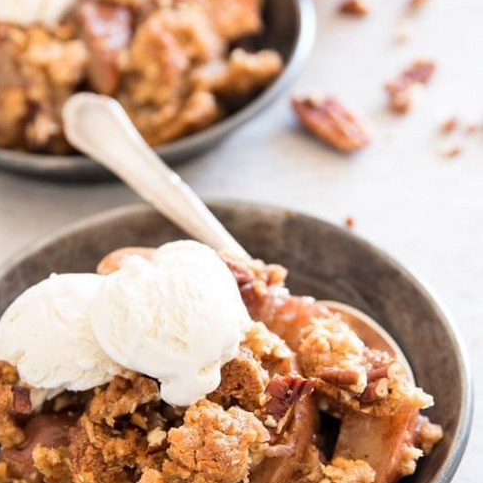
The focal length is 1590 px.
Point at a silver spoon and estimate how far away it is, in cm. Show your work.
Position in the image: (171, 192)
Opposite edges: (63, 108), (405, 363)
Size in pixels = sqrt((405 - 63)^2 + (363 - 108)^2) = 427 px
Real size: about 13.7 cm
Distance from the camera = focal length * real size / size in pixels = 1590 * 13.7 / 427 = 51.0 cm
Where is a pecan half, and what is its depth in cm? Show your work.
Position in the image: (332, 122)
Opposite edges: (292, 98), (368, 143)
Size in pixels = sqrt((368 - 292)^2 + (143 - 98)^2) = 88 px
Real size: about 3.2 cm
Distance from the camera = focal length * real size / size in pixels = 1590 * 3.2 / 88 = 57.8 cm
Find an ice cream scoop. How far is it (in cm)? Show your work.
Position in the image: (171, 319)
Opposite edges: (123, 261), (219, 381)
Size in pixels = sqrt((219 - 123)^2 + (381 - 261)^2) = 154 px
Real size: about 4.1 cm
Distance from the camera = focal length * real size / size in pixels = 1590 * 4.1 / 154 = 42.3 cm
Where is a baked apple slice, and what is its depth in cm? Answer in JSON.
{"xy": [383, 462], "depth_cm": 42.8}
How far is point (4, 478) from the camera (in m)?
0.438
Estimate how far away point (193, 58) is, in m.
0.562
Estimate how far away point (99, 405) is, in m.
0.426
